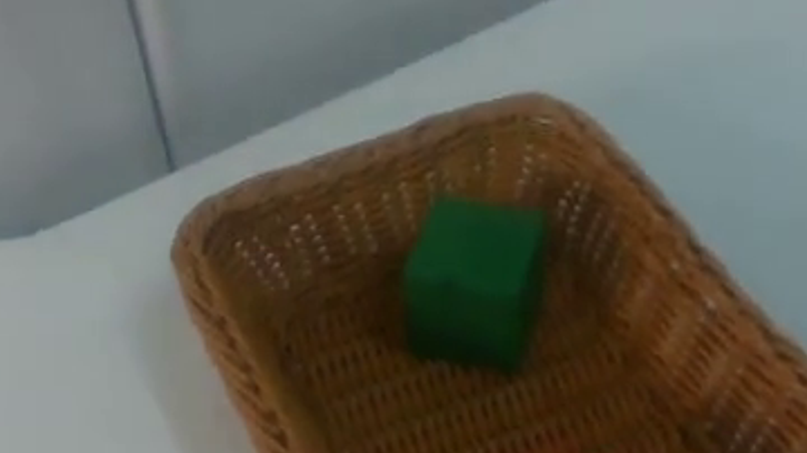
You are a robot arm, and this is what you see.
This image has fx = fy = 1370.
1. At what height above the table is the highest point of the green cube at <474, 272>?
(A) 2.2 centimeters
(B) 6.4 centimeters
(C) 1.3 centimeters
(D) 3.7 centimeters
(B)
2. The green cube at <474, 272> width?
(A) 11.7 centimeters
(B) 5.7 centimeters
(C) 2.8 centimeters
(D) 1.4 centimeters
(B)
